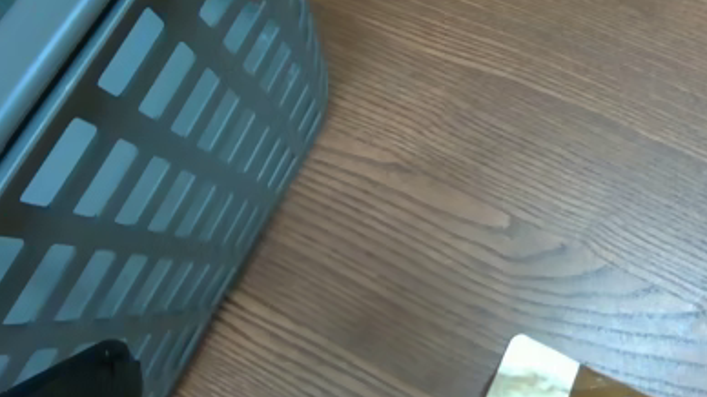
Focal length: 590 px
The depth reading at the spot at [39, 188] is 19.1 centimeters.
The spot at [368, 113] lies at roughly 41.1 centimeters from the camera.
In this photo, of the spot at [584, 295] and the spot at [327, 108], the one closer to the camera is the spot at [584, 295].
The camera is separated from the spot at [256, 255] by 40.6 centimeters.
